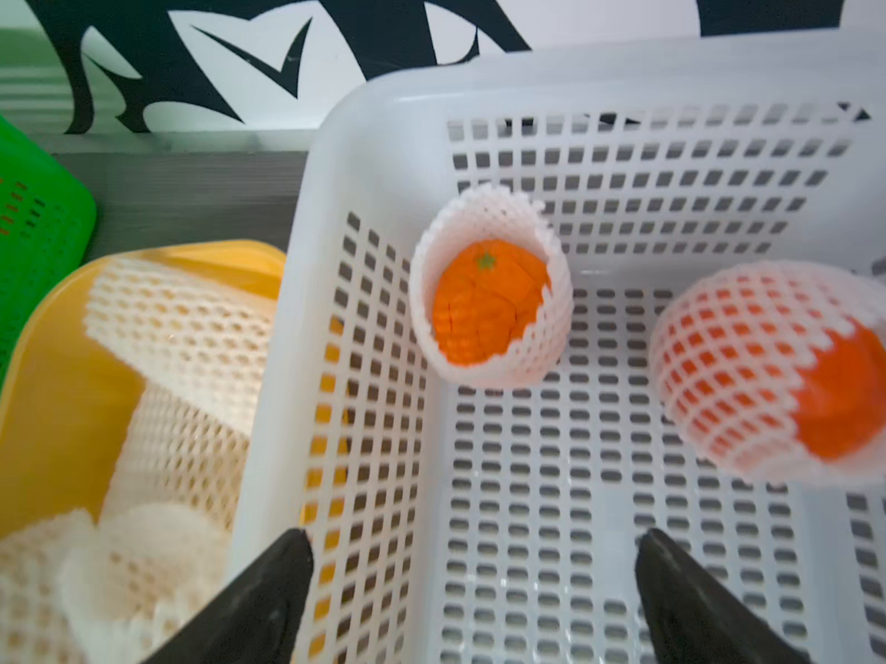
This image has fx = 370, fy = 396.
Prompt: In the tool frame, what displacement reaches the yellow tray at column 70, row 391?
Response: Left by 22.6 centimeters, down by 3.1 centimeters and forward by 10.6 centimeters

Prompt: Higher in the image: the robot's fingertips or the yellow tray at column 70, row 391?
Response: The yellow tray at column 70, row 391

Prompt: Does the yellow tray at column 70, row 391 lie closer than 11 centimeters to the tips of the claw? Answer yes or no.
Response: No

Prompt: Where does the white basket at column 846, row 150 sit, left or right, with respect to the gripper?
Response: right

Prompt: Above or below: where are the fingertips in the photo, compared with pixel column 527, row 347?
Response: Below

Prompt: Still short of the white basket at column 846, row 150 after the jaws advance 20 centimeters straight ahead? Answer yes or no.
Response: No

